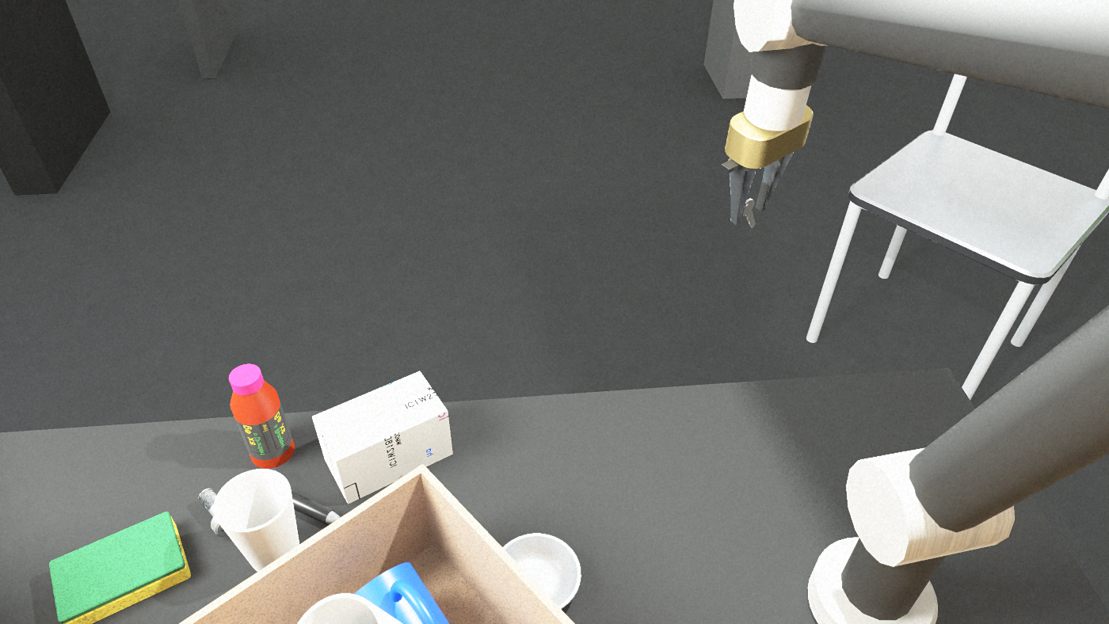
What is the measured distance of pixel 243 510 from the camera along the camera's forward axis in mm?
735

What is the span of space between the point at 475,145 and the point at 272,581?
2277mm

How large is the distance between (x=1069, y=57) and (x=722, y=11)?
2.805m

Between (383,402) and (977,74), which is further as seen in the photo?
(383,402)

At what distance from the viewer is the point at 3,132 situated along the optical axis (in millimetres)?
2336

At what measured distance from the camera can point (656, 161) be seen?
2690mm

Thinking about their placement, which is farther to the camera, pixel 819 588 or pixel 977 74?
pixel 819 588

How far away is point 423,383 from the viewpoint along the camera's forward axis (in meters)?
0.827

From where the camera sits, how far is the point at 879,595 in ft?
2.162

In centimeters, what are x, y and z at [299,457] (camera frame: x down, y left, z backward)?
(15.7, 27.6, -84.3)

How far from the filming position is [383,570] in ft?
2.387

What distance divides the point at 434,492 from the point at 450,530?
41 millimetres

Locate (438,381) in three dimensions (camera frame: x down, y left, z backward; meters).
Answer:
(0.170, 0.285, -1.917)

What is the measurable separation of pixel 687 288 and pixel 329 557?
65.16 inches

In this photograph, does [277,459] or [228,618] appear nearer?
[228,618]

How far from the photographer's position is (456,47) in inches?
132.10

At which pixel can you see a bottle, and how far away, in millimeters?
[260,417], 780 millimeters

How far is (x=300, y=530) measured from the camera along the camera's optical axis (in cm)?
77.7

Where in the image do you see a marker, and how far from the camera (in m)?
(314,509), 0.778 m
